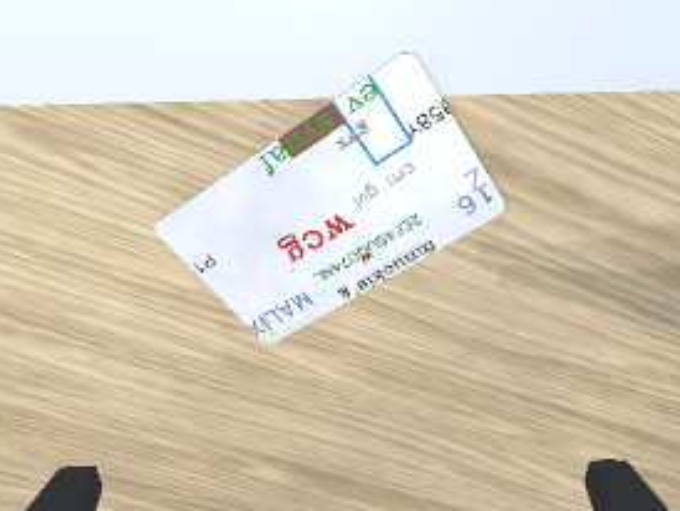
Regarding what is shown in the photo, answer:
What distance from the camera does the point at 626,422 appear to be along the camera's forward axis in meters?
0.253

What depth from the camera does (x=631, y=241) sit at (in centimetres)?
21.2

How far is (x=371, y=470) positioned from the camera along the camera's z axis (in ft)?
0.863

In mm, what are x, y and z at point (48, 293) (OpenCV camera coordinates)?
(-89, 12, 216)

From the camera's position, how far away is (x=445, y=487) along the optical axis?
0.269 meters

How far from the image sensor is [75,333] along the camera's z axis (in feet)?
0.737

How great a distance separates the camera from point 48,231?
0.205 metres

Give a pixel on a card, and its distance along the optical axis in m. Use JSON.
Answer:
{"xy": [336, 204], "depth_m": 0.201}

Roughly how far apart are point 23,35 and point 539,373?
0.596ft

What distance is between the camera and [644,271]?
0.218 m

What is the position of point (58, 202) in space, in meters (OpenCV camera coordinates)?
(-0.078, -0.014, 0.200)

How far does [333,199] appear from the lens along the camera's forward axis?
200 millimetres
